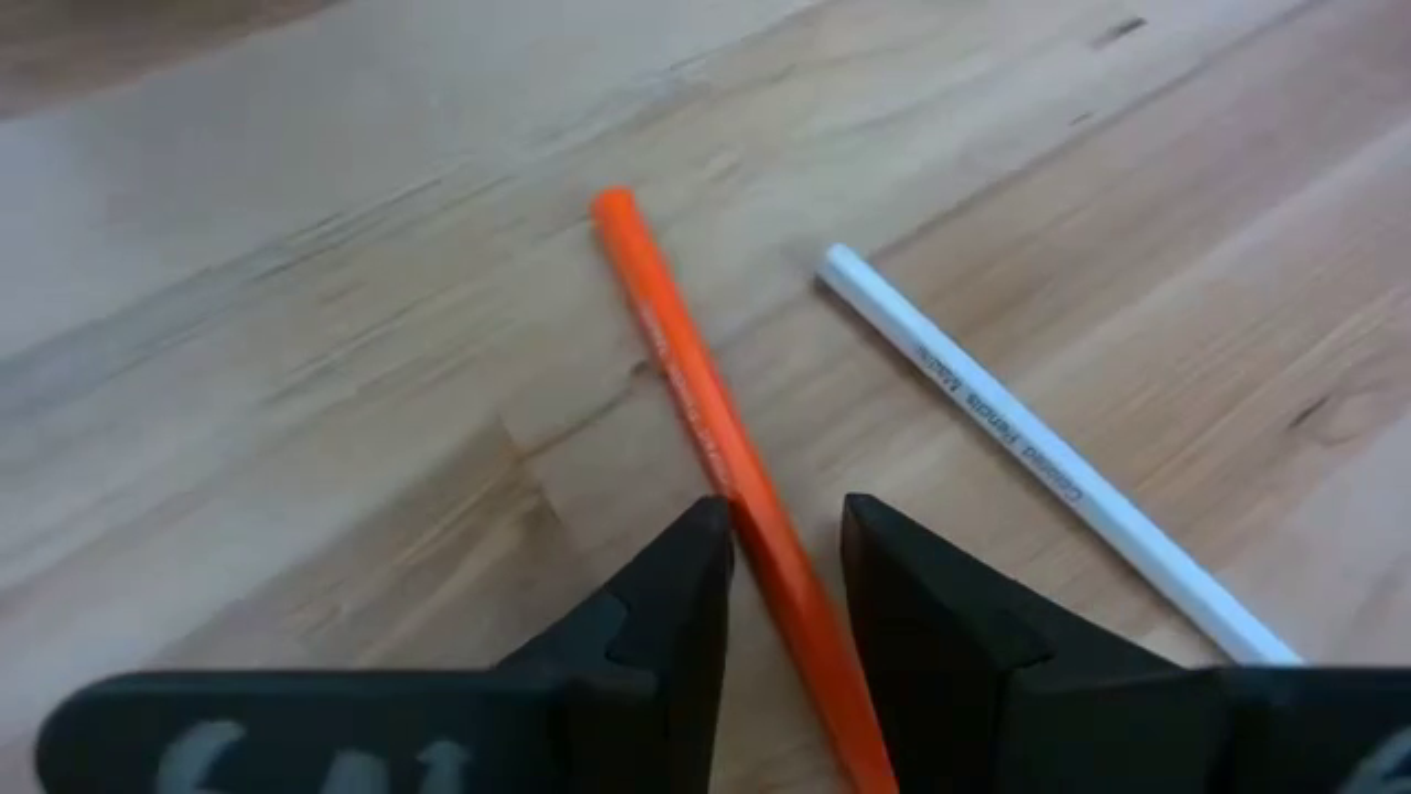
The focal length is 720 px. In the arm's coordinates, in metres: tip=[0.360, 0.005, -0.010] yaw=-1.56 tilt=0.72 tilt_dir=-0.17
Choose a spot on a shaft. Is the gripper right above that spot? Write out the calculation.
Shaft: pixel (761, 530)
Where the gripper would land: (778, 527)
Error right in the image ≈ -0.003 m
Error up in the image ≈ 0.000 m
Image right, in the arm's axes = (cos(yaw), sin(yaw)) = (cos(-1.56), sin(-1.56)) = (0.011, -1.000)
Image up, in the arm's axes = (-sin(yaw), cos(yaw)) = (1.000, 0.011)
Move = error right × image right + error up × image up = -0.003 × (0.011, -1.000) + 0.000 × (1.000, 0.011) = (0.000, 0.003) m
Goal = tip + move = (0.360, 0.005) + (0.000, 0.003) = (0.360, 0.008) m
Length of the move = √(0.000² + 0.003²) = 0.003 m
Lined up (within 0.02 m)? 0.003 < 0.02, so yes
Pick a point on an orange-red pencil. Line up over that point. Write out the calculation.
Orange-red pencil: pixel (688, 373)
Where the gripper would land: (778, 527)
Error right in the image ≈ -0.014 m
Error up in the image ≈ 0.025 m
Image right, in the arm's axes = (cos(yaw), sin(yaw)) = (cos(-1.56), sin(-1.56)) = (0.011, -1.000)
Image up, in the arm's axes = (-sin(yaw), cos(yaw)) = (1.000, 0.011)
Move = error right × image right + error up × image up = -0.014 × (0.011, -1.000) + 0.025 × (1.000, 0.011) = (0.025, 0.014) m
Goal = tip + move = (0.360, 0.005) + (0.025, 0.014) = (0.385, 0.019) m
Length of the move = √(0.025² + 0.014²) = 0.029 m
Lined up before moving (within 0.02 m)? 0.029 ≥ 0.02, so no
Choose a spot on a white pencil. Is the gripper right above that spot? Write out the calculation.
White pencil: pixel (1035, 453)
Where the gripper would land: (778, 527)
Error right in the image ≈ 0.044 m
Error up in the image ≈ 0.014 m
Image right, in the arm's axes = (cos(yaw), sin(yaw)) = (cos(-1.56), sin(-1.56)) = (0.011, -1.000)
Image up, in the arm's axes = (-sin(yaw), cos(yaw)) = (1.000, 0.011)
Move = error right × image right + error up × image up = 0.044 × (0.011, -1.000) + 0.014 × (1.000, 0.011) = (0.014, -0.044) m
Goal = tip + move = (0.360, 0.005) + (0.014, -0.044) = (0.374, -0.039) m
Length of the move = √(0.014² + (-0.044)²) = 0.046 m
Lined up (within 0.02 m)? 0.046 ≥ 0.02, so no
